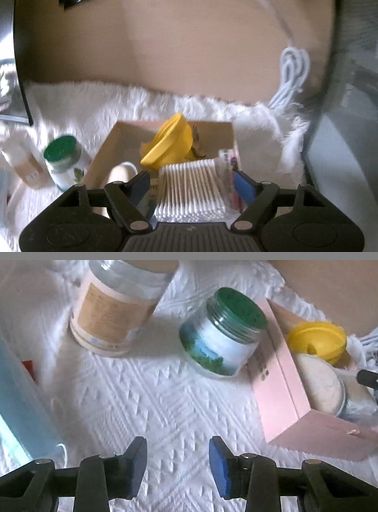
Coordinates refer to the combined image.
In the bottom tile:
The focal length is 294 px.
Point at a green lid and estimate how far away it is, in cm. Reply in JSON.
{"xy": [241, 307], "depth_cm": 29.7}
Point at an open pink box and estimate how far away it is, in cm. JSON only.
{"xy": [289, 396], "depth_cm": 29.1}
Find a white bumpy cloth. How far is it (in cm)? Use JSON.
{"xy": [160, 396], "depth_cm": 27.7}
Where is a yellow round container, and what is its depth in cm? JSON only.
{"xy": [317, 341], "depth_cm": 39.8}
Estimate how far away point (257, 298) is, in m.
0.42
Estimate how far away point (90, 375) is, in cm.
25.4
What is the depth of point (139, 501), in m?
0.20
